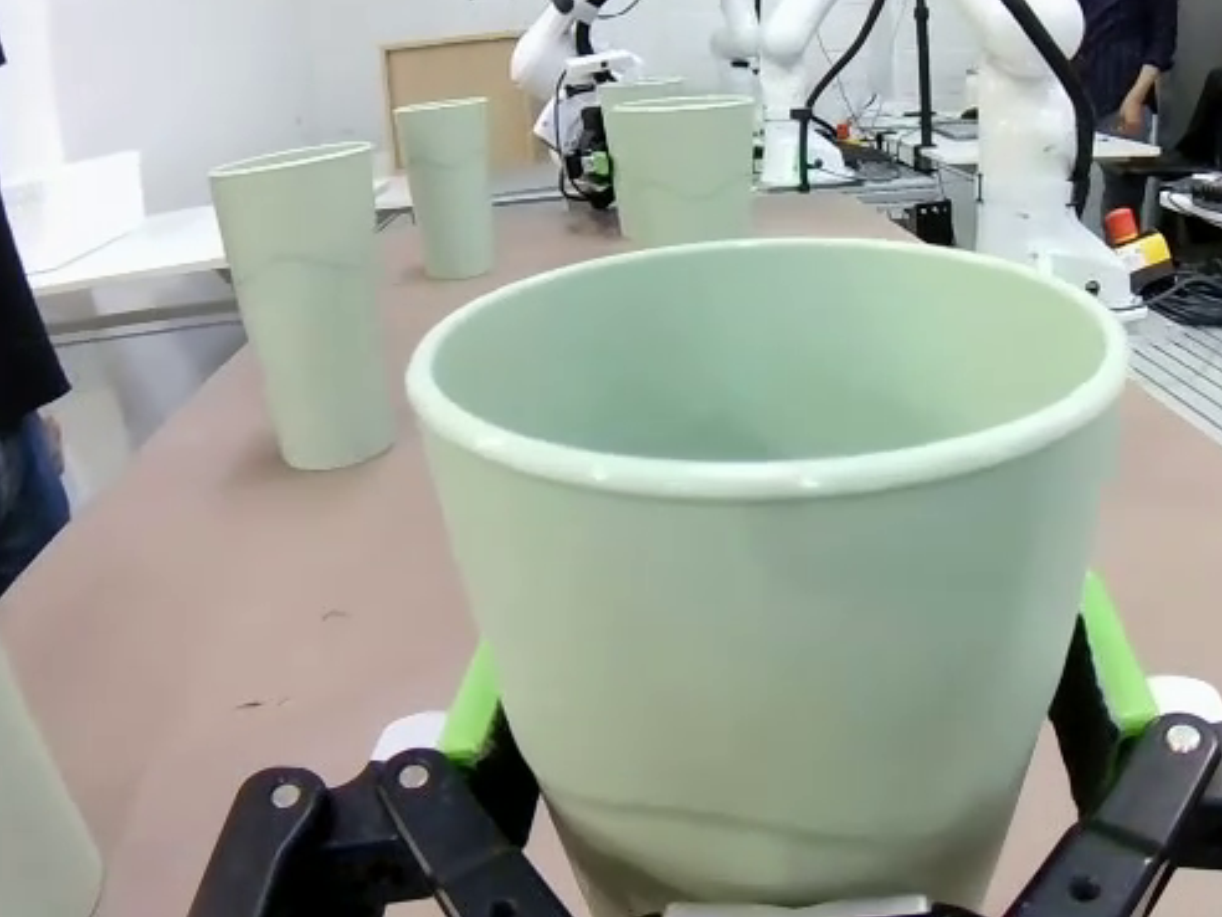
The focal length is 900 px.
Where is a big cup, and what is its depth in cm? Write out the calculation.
Location: (681, 150)
Endpoints: (613, 175), (750, 164)
Apparent size = sqrt((750 - 613)**2 + (175 - 164)**2) = 137 px
Real size ~ 8.3 cm
Distance from the camera = focal length * real size / apparent size = 900 * 8.3 / 137 = 54.5 cm
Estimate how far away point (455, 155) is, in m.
0.766
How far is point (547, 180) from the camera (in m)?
2.112
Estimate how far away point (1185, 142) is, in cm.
289.1
